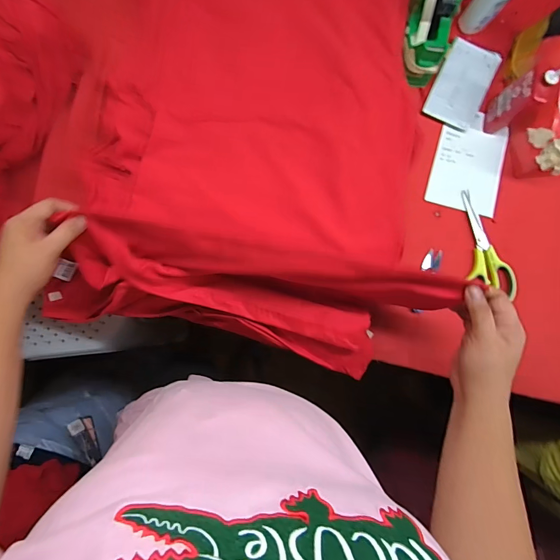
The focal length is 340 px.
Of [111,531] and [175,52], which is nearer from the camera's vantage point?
[111,531]

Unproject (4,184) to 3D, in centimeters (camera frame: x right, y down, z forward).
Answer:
(-43.8, -15.2, 48.2)

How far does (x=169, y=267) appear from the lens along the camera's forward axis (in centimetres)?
45.5

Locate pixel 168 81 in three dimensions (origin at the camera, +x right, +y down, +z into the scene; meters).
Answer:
(-0.180, -0.316, 0.514)

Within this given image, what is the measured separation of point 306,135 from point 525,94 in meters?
0.30

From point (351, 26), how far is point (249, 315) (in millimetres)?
476

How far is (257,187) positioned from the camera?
0.52 m

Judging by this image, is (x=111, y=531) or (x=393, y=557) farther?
(x=393, y=557)

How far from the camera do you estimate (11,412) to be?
0.34 metres

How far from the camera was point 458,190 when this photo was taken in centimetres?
59.4

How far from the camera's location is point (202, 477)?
0.25 metres

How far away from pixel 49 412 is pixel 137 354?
37.7 centimetres

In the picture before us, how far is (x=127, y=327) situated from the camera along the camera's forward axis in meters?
0.74

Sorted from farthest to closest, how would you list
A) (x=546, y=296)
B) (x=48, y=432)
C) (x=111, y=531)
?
(x=48, y=432), (x=546, y=296), (x=111, y=531)

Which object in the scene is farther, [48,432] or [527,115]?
[48,432]

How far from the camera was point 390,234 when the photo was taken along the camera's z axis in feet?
1.85

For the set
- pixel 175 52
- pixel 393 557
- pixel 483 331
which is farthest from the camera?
pixel 175 52

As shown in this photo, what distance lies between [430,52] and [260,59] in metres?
0.26

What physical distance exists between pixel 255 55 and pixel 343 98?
0.16 m

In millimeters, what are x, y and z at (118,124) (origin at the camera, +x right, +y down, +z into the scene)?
(-240, -231, 469)

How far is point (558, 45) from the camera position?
53.3 cm

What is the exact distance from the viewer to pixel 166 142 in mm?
499

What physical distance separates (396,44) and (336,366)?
50.1cm
